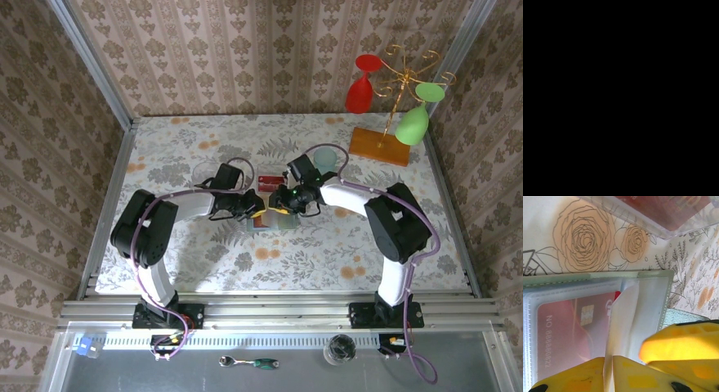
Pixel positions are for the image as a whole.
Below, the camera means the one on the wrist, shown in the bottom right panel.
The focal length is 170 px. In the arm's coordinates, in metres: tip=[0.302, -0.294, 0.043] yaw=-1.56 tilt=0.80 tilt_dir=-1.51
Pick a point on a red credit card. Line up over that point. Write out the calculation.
Red credit card: pixel (567, 332)
Spot straight below the gripper: (592, 352)
Offset right in the image: about -0.016 m
Offset up in the image: about 0.022 m
Image right, in the arm's axes = (cos(yaw), sin(yaw)) = (cos(-1.56), sin(-1.56)) = (0.011, -1.000)
Image up, in the arm's axes = (-sin(yaw), cos(yaw)) = (1.000, 0.011)
Move = offset right * image right + offset up * image up = -0.016 * (0.011, -1.000) + 0.022 * (1.000, 0.011) = (0.022, 0.016) m
Target = tip + move = (0.302, -0.294) + (0.022, 0.016) = (0.324, -0.278) m
Distance to move = sqrt(0.022^2 + 0.016^2) = 0.027 m
Lined up before moving (within 0.02 m)? 0.027 >= 0.02, so no
